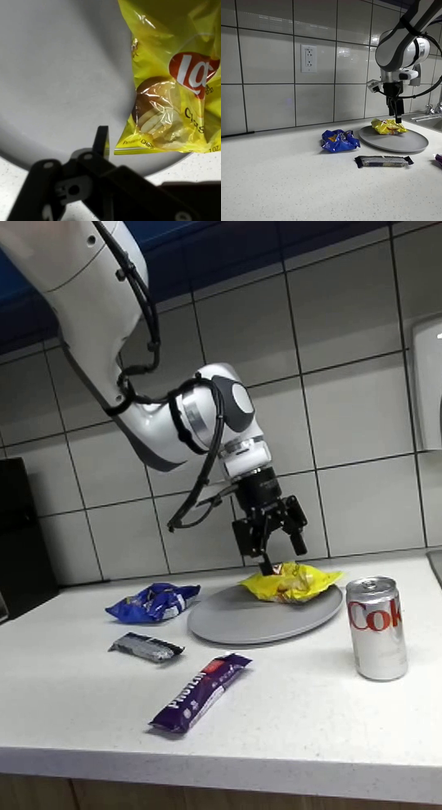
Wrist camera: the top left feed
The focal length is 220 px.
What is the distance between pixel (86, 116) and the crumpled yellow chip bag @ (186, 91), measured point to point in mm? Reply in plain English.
approx 108mm
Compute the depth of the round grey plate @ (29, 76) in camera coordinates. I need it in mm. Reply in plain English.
The depth is 206mm.
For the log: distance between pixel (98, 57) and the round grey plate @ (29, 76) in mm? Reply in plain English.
Best guess: 64mm.
